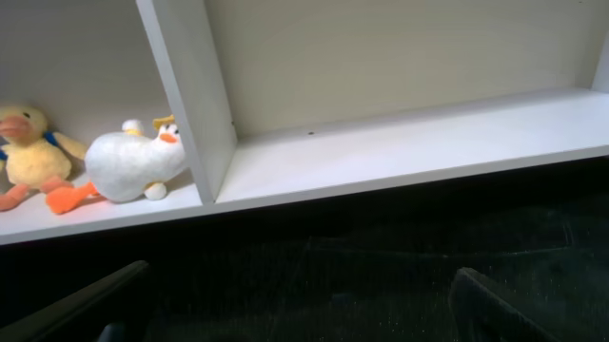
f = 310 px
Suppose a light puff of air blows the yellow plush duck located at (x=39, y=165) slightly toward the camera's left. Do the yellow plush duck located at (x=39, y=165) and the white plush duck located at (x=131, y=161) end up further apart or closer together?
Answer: further apart
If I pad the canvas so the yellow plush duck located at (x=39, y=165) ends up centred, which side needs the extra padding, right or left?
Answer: left
